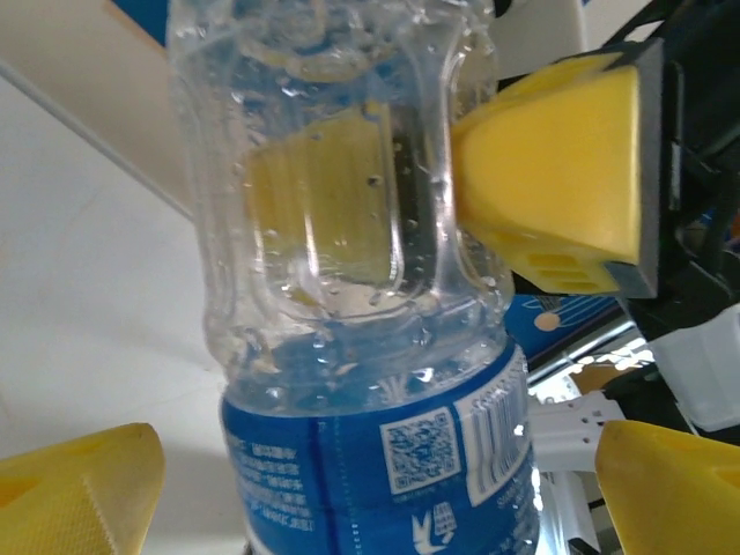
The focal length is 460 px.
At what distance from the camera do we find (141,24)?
0.551m

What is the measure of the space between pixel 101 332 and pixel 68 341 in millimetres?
30

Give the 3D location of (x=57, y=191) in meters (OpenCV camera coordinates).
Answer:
(-0.336, -0.092, 0.483)

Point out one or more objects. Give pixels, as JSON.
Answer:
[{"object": "bottle", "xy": [359, 289]}]

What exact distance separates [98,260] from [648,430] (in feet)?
1.677

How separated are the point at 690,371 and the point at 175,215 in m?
0.572

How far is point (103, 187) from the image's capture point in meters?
0.531

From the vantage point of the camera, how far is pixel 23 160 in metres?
0.478

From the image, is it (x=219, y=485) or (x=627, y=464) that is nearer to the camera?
(x=627, y=464)

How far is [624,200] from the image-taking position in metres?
0.073

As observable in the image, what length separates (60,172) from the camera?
1.642 feet

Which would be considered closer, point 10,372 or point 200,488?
point 10,372

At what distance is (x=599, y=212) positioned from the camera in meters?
0.073

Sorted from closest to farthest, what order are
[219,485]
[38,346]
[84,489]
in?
[84,489] < [38,346] < [219,485]

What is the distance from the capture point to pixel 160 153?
63.5 cm

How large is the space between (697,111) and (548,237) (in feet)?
0.495

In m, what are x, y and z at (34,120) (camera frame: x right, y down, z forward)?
(-0.388, -0.180, 0.519)

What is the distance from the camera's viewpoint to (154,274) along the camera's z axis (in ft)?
1.666
